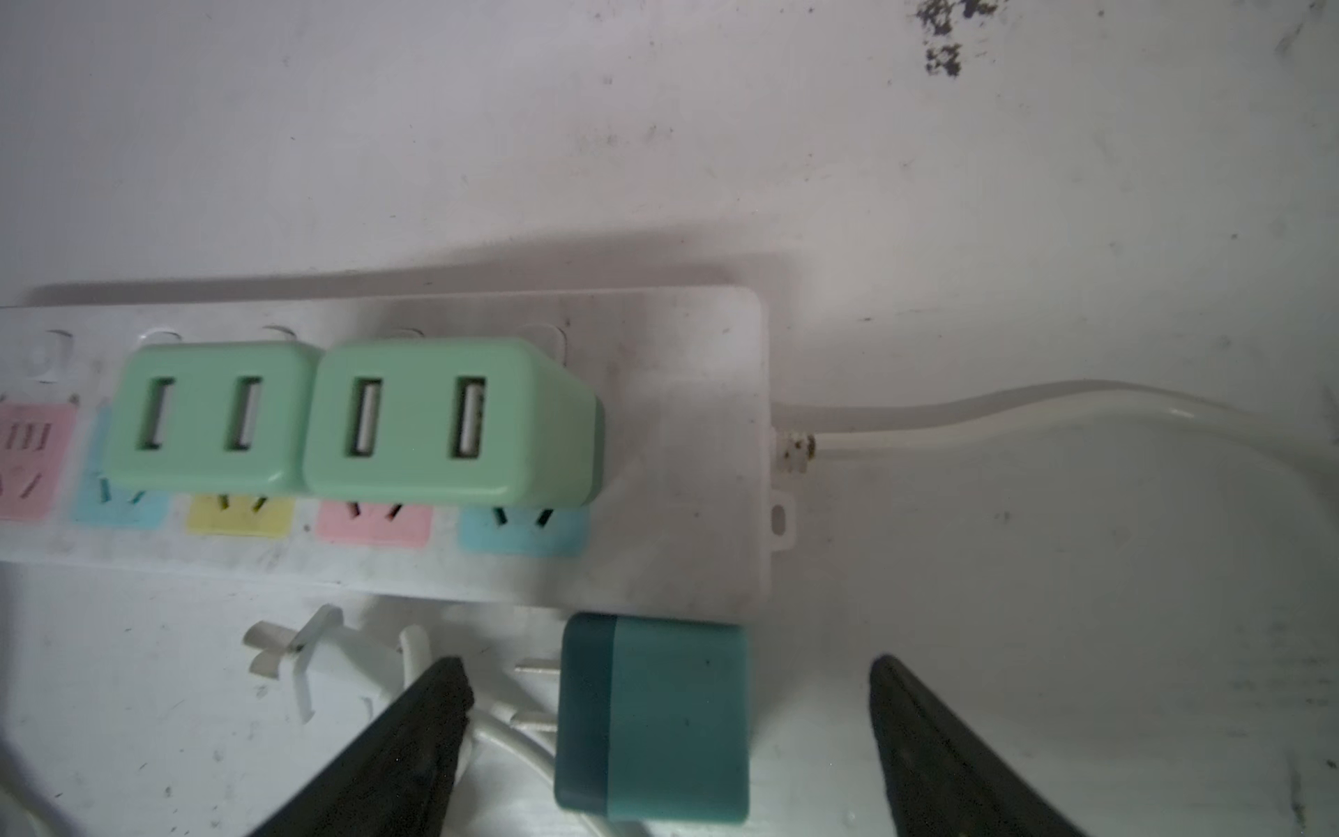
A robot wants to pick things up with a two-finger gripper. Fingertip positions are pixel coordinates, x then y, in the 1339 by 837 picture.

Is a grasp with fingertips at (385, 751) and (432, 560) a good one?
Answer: Yes

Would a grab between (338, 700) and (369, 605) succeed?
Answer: No

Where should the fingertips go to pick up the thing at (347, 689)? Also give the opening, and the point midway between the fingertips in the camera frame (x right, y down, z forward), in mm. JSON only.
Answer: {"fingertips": [[368, 553], [406, 736]], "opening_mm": 51, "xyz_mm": [-84, 64, 140]}

